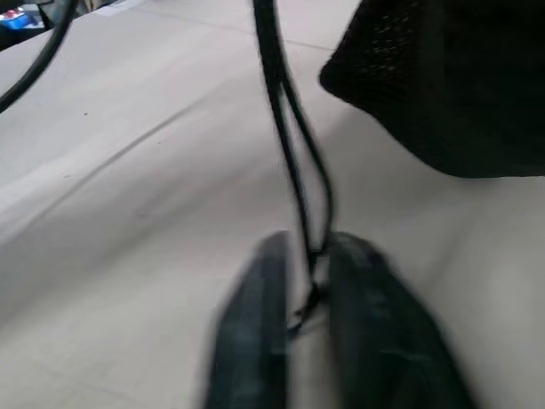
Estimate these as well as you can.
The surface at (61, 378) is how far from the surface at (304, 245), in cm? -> Approximately 9 centimetres.
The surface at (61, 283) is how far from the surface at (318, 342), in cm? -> Approximately 11 centimetres.
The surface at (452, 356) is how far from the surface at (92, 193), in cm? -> Approximately 17 centimetres.
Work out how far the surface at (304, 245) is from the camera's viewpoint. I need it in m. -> Approximately 0.10 metres.
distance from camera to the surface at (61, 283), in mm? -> Approximately 137 millimetres.
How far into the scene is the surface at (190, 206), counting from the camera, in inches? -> Approximately 6 inches.
